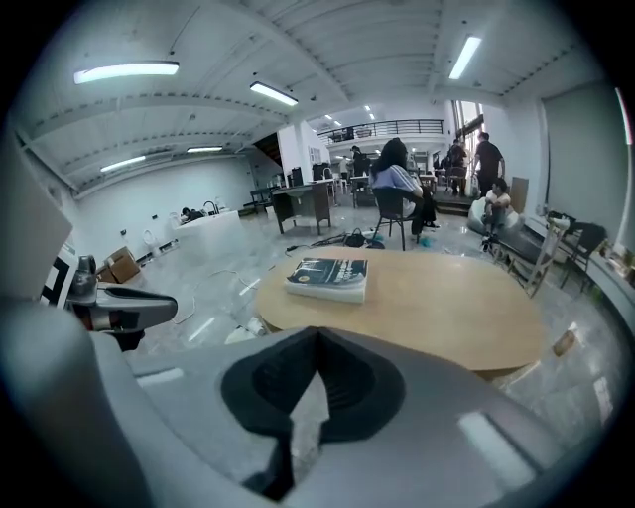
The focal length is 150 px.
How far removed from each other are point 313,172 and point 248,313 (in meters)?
4.44

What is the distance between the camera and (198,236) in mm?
1898

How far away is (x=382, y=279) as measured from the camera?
48.3cm

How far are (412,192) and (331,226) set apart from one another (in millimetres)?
1576

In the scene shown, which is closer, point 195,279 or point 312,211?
point 195,279

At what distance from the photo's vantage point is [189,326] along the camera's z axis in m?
0.91

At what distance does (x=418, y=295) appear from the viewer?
15.36 inches

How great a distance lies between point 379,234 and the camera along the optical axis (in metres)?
1.96

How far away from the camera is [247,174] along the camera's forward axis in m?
5.33

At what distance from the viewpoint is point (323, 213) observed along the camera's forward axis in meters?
2.31

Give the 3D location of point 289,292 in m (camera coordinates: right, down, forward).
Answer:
(-0.098, 0.128, 0.485)

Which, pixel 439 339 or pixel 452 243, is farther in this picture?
pixel 452 243

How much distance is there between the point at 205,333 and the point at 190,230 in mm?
1907

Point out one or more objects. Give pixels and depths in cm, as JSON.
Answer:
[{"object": "table", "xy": [445, 303], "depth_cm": 33.9}]

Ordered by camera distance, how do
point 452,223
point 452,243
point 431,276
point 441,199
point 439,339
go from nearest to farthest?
1. point 439,339
2. point 431,276
3. point 452,243
4. point 452,223
5. point 441,199

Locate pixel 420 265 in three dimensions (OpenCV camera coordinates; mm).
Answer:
(394, 45, 515)

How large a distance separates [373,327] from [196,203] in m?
6.06

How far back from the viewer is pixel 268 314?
1.365ft
